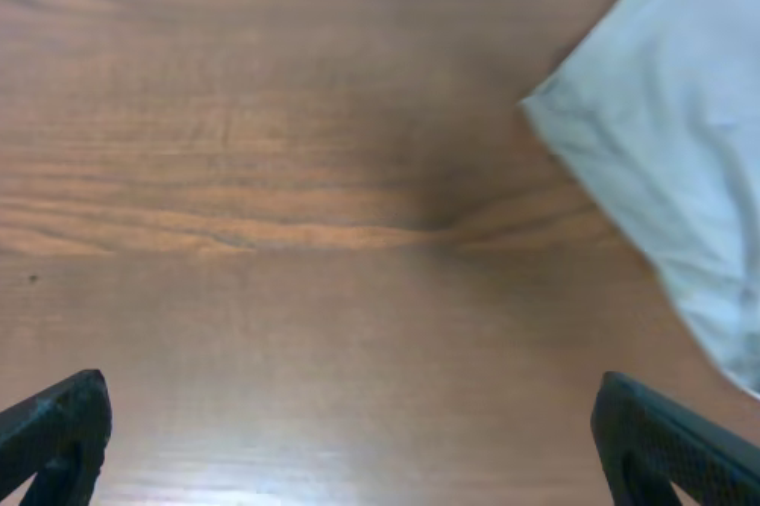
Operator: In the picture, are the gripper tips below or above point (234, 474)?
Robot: Above.
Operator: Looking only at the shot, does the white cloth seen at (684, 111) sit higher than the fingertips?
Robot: Yes.
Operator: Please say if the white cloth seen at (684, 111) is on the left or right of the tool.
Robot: Right.
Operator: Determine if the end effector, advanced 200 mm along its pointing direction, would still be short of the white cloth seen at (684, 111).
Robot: Yes.
